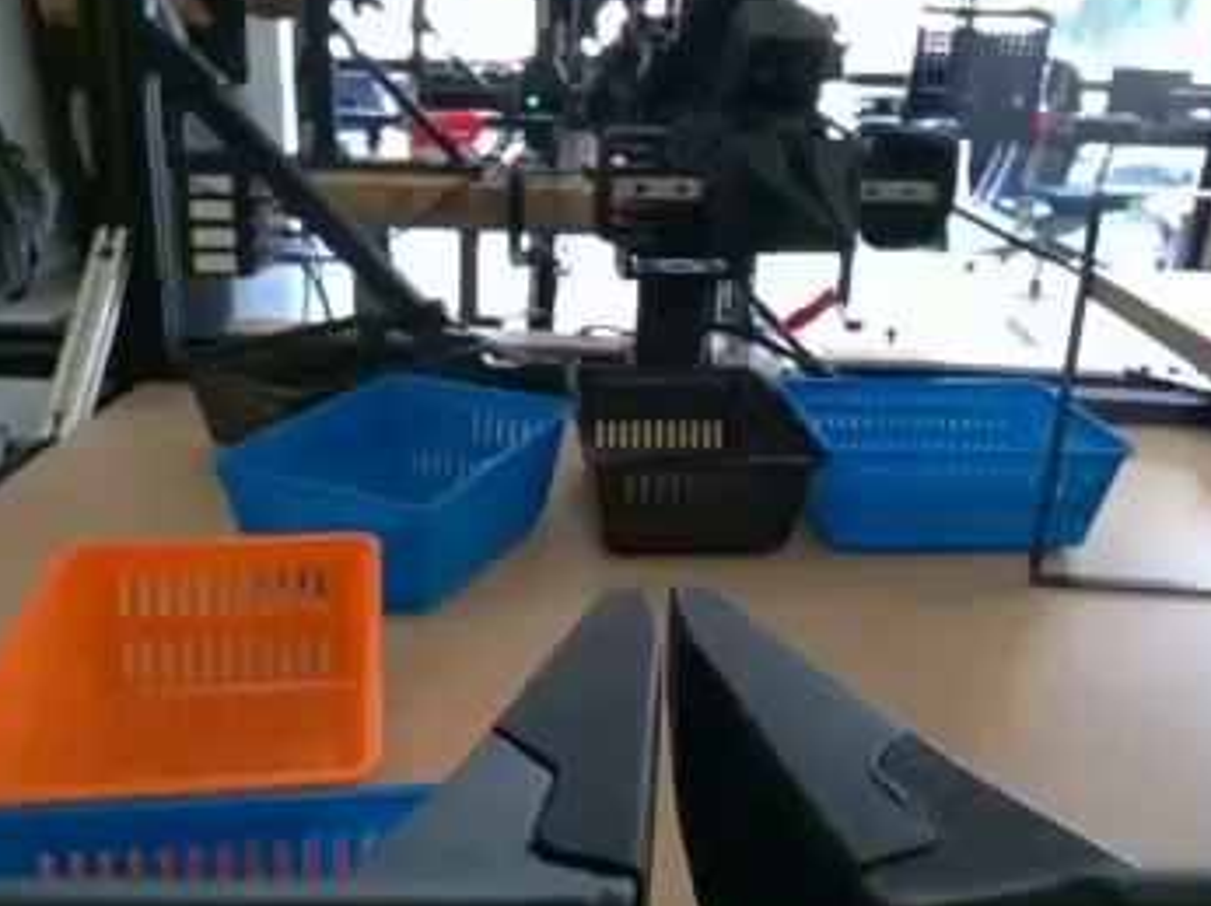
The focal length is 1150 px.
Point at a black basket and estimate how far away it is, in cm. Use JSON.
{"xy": [677, 512], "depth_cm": 52.4}
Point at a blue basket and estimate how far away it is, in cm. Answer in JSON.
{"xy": [414, 463], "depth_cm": 60.0}
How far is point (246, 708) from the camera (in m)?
0.407
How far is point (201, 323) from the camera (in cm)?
76.5
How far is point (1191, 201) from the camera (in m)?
2.985
